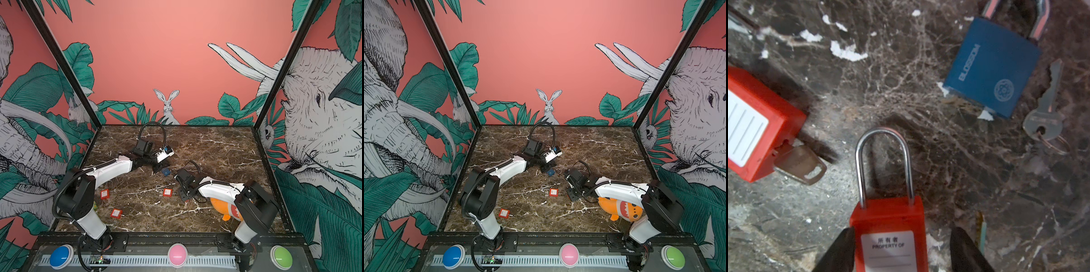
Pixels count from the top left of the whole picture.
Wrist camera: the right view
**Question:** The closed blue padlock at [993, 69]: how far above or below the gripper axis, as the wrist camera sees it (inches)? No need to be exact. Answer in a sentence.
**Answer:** In the end effector frame, the vertical misalignment between the approach axis and the closed blue padlock at [993, 69] is 3 inches up.

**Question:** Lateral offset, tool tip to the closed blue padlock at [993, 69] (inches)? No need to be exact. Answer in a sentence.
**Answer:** The left/right displacement of the closed blue padlock at [993, 69] relative to the tool tip is 2 inches right.

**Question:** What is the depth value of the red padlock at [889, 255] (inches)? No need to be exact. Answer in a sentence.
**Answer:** The red padlock at [889, 255] lies at roughly 4 inches from the camera.

